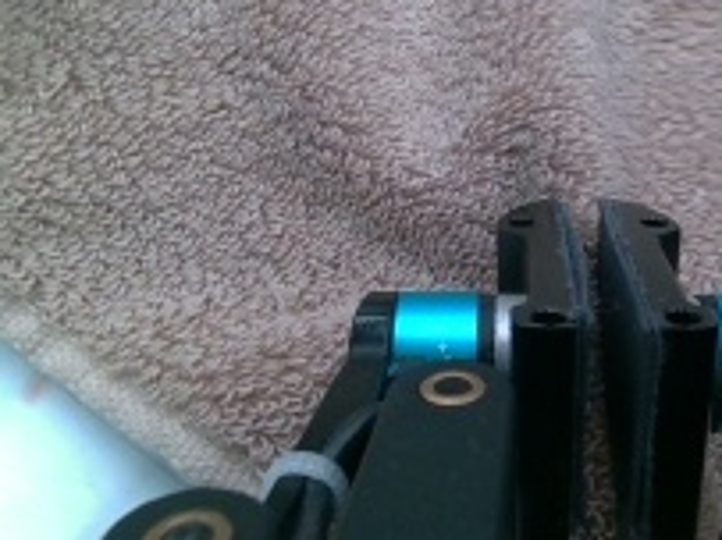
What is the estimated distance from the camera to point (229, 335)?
101 mm

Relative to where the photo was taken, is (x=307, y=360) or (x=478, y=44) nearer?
(x=307, y=360)

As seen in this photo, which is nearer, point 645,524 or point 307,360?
point 645,524

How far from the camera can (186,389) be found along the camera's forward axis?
0.318ft

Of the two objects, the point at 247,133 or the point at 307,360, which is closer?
the point at 307,360

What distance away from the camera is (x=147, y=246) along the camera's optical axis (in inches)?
4.24

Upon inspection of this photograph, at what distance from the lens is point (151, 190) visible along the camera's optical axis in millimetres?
113

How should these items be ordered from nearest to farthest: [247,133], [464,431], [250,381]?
[464,431], [250,381], [247,133]

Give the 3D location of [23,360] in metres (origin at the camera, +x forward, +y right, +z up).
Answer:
(0.120, -0.047, -0.013)

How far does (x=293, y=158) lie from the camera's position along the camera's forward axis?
0.388ft

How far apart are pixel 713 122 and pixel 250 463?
0.097m

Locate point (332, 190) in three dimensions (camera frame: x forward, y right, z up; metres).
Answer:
(0.116, -0.004, 0.012)

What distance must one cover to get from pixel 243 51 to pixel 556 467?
0.277 feet

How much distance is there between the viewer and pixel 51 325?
107mm

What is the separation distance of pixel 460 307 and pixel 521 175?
0.139 ft

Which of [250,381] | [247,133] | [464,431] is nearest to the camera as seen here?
[464,431]

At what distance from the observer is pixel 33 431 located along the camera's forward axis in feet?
0.377

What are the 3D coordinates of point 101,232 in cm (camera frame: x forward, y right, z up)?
(10.8, -3.3, 0.5)

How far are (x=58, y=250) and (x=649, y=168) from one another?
88 millimetres

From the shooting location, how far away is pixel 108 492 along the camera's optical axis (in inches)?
4.32

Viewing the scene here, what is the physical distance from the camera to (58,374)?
11.8cm

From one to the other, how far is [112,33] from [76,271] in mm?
46

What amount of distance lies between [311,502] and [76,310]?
0.049 m
